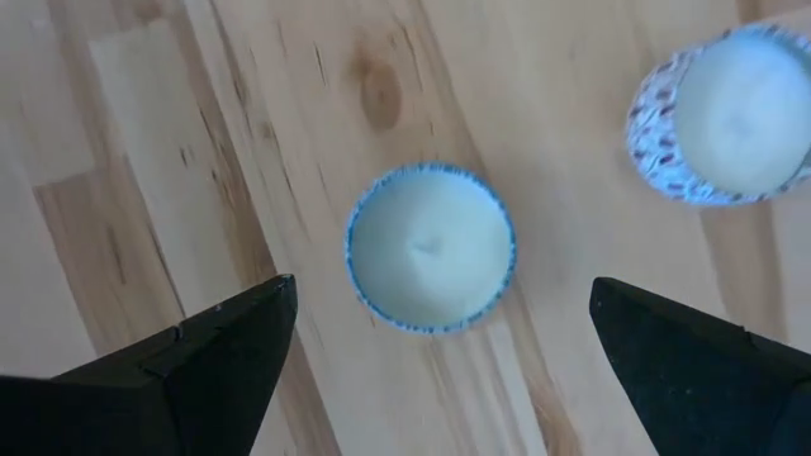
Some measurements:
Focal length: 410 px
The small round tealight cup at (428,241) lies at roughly 5.9 in from the camera.
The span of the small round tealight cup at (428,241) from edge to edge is 2.4 in.
